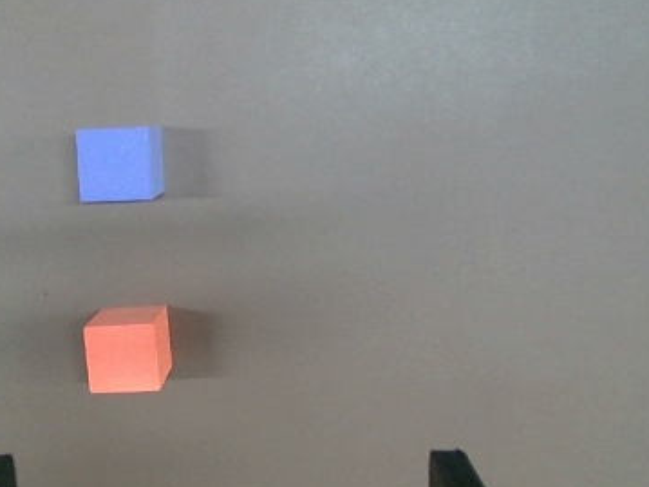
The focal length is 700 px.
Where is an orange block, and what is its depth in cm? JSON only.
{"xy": [127, 341], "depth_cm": 59.7}
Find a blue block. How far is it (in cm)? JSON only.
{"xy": [118, 160], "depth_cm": 57.1}
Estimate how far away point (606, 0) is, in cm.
59.4
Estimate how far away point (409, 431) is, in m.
0.659
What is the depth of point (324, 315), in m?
0.647
